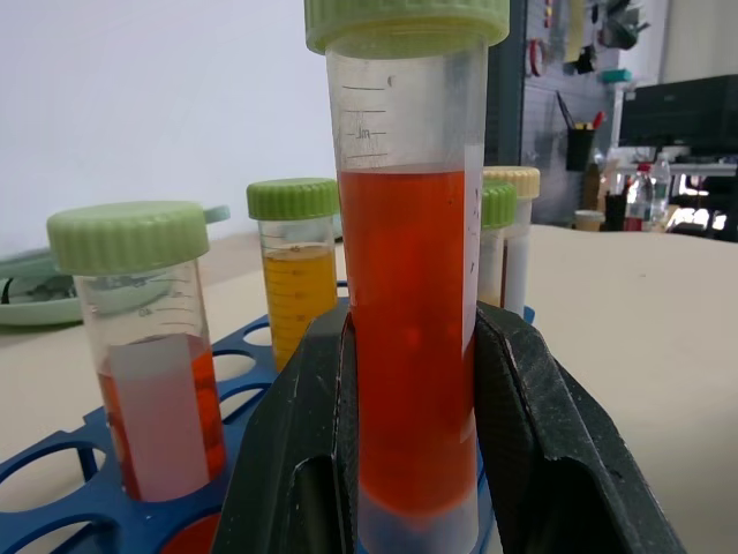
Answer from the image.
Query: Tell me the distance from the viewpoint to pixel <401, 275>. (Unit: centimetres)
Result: Approximately 7.8 centimetres
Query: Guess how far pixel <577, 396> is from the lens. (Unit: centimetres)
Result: Approximately 6.6 centimetres
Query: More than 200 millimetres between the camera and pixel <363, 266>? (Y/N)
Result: N
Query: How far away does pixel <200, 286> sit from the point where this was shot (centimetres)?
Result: Approximately 11.9 centimetres
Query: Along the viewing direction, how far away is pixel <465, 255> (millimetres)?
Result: Approximately 79 millimetres
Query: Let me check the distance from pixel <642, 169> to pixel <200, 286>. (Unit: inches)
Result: Approximately 52.8 inches
